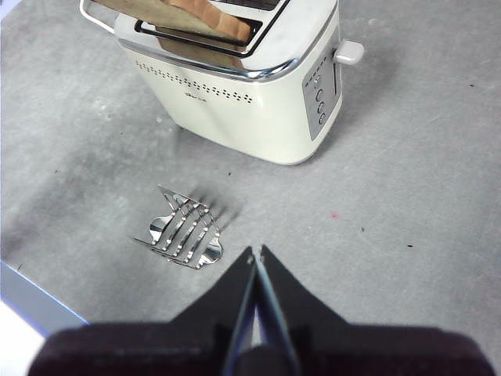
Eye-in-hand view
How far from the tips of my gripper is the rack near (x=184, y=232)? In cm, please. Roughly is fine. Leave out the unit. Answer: 36
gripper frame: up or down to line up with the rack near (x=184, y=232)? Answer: down
